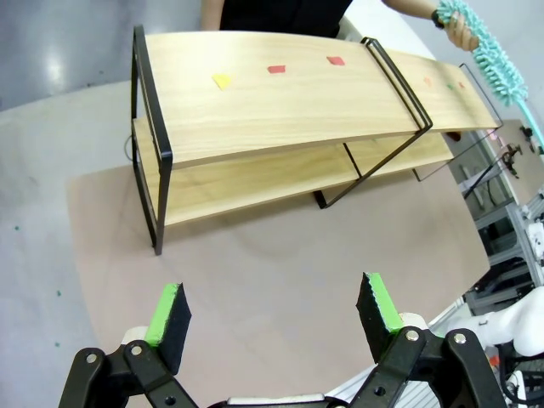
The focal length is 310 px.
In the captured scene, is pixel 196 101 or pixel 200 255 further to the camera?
pixel 200 255

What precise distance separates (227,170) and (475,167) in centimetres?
322.1

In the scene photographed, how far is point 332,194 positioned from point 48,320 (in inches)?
50.53

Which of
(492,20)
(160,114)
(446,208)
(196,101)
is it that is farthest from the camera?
(492,20)

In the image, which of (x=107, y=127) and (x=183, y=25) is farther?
(x=183, y=25)

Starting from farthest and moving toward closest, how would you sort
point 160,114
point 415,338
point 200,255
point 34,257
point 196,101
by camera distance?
1. point 34,257
2. point 200,255
3. point 196,101
4. point 160,114
5. point 415,338

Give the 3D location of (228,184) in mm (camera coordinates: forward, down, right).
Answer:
(500, -40, -72)

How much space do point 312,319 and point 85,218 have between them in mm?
519

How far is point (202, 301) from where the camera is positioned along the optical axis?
1.871 feet

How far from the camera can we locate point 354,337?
2.132ft

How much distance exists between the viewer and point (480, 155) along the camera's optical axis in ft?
9.484

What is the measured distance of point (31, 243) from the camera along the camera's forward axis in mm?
1115

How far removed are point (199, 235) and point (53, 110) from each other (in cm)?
144.8

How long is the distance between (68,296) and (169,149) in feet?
4.108

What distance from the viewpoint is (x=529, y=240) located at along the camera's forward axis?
56.14 inches

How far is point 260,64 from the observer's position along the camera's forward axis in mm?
377

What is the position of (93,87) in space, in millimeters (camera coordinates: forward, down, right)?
(1510, -717, -1055)

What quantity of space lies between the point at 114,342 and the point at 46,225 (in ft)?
3.439

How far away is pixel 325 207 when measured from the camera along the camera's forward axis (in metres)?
0.753

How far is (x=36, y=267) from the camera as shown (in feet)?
3.587

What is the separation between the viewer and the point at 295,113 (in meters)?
0.365

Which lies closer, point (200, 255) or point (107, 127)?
point (200, 255)

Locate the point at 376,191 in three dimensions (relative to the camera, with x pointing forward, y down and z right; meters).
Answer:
(0.840, -0.048, 0.297)
